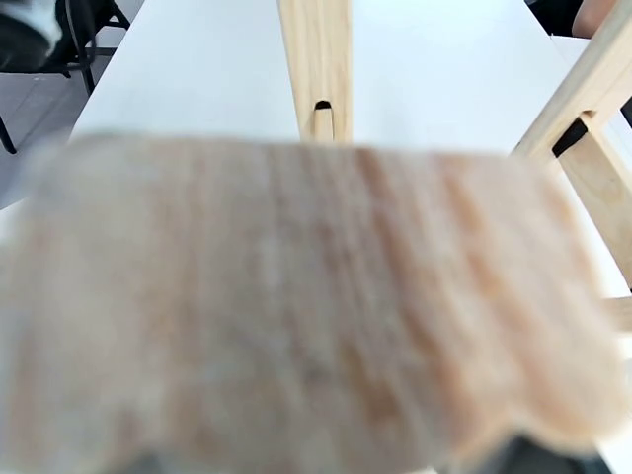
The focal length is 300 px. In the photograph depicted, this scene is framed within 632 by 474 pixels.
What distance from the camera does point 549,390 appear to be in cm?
8.1

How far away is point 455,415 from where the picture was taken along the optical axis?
0.072m

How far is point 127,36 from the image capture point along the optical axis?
0.442 m

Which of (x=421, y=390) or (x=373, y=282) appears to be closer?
(x=421, y=390)

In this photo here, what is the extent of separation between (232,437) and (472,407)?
2.26 inches

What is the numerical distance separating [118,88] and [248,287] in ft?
1.436

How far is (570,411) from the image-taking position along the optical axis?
81mm

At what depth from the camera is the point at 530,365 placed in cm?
8.4

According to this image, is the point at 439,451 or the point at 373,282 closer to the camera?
the point at 439,451

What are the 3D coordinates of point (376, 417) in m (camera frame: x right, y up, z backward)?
(0.012, -0.038, -0.068)

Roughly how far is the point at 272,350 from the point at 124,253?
2.38 inches

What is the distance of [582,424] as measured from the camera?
0.079 m

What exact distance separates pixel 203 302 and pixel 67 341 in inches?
1.39

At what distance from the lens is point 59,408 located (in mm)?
70

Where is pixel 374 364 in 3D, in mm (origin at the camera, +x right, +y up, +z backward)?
(14, -29, -77)

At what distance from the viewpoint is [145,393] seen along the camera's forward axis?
2.68 inches

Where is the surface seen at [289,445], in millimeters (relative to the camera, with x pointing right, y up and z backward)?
(-7, -41, -62)

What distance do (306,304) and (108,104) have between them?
1.409ft

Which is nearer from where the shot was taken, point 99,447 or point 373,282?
point 99,447

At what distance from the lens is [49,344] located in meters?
0.079
